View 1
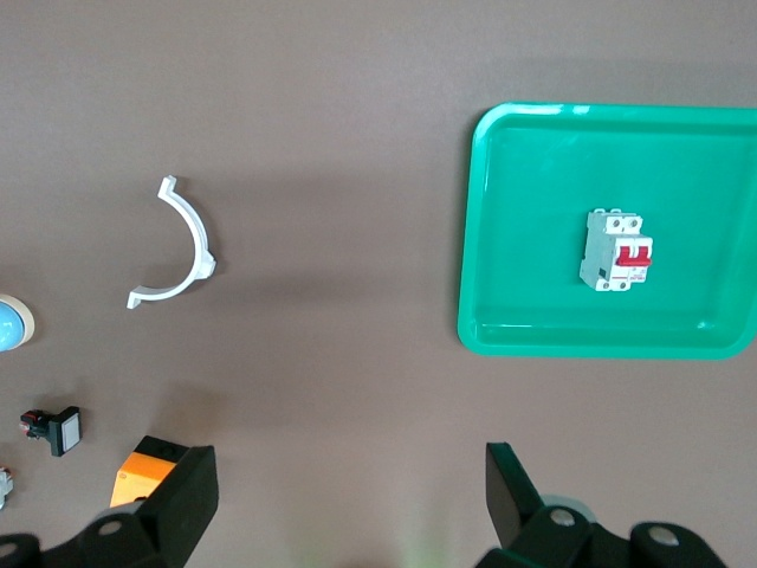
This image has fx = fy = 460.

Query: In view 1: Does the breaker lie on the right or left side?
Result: right
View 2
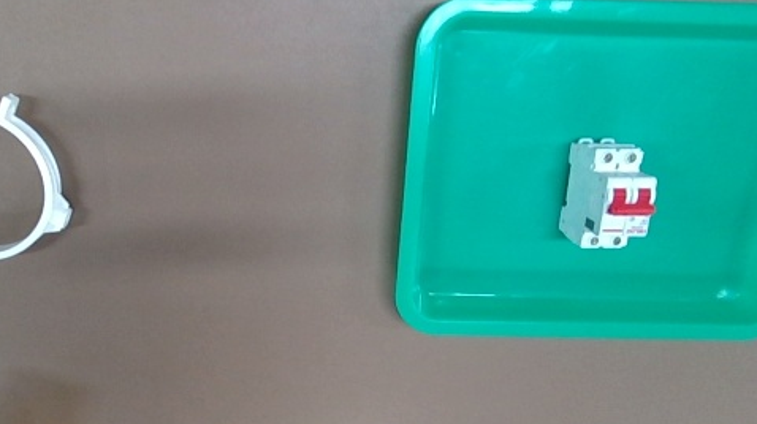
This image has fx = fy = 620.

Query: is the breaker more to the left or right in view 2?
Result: right
